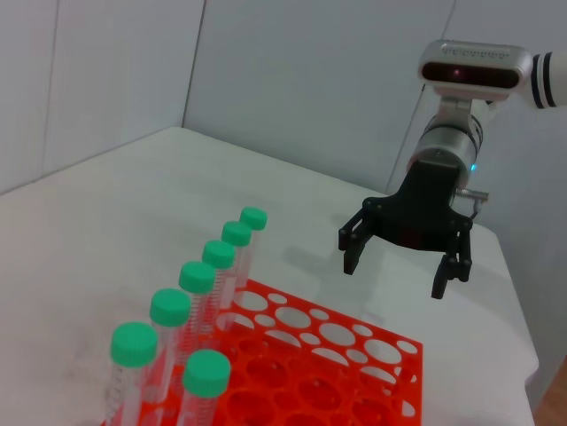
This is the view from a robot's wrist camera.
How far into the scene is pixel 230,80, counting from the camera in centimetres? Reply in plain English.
91.1 centimetres, roughly.
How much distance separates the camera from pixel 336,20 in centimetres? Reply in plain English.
Depth: 85.0 centimetres.
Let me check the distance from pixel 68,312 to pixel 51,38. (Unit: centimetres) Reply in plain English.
Estimated: 29.1 centimetres.
